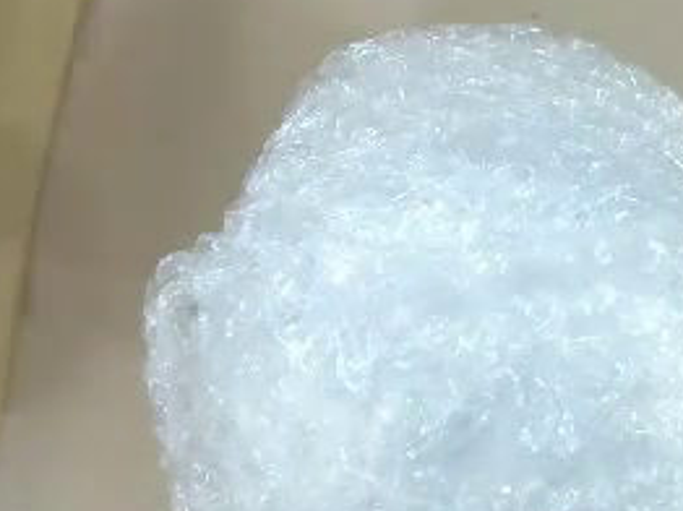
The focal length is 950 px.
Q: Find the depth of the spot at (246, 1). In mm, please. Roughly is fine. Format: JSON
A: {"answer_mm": 291}
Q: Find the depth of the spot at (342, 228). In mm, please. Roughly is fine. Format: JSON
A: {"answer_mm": 117}
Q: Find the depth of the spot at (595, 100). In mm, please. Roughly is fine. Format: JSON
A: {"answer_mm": 128}
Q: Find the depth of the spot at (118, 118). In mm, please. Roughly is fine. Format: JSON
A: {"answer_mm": 311}
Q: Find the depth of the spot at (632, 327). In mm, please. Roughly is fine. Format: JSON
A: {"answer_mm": 108}
